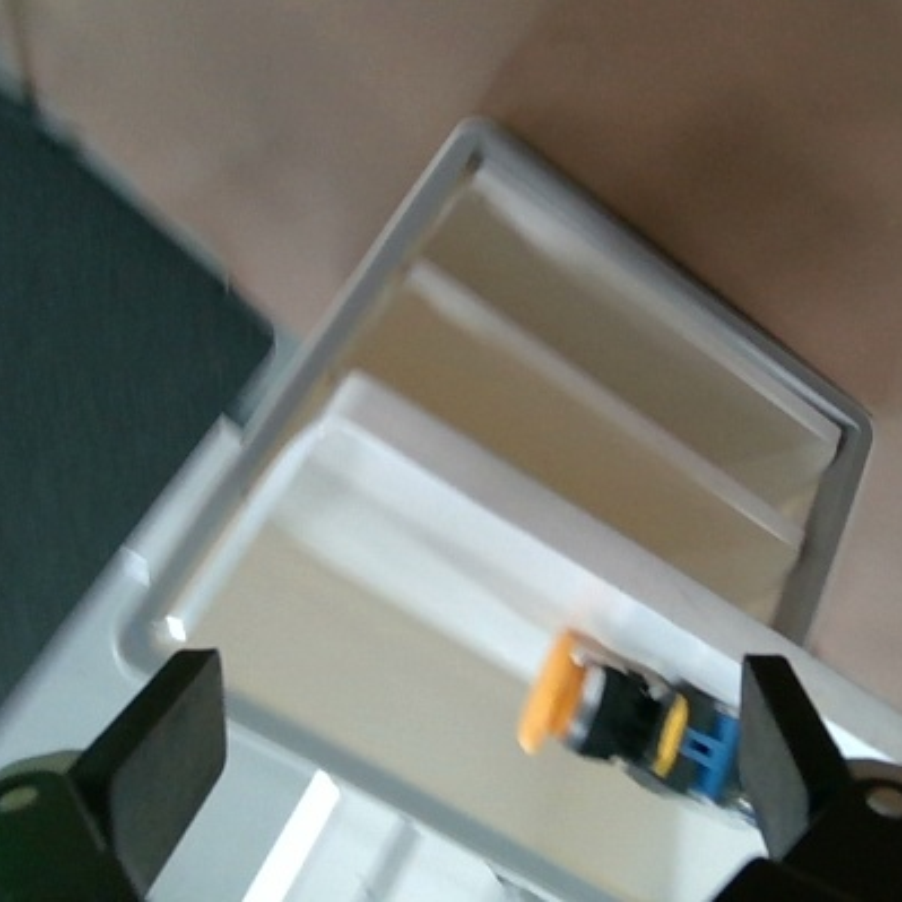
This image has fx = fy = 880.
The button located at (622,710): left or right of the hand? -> right
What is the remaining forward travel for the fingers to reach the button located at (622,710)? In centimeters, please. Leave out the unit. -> 7.6
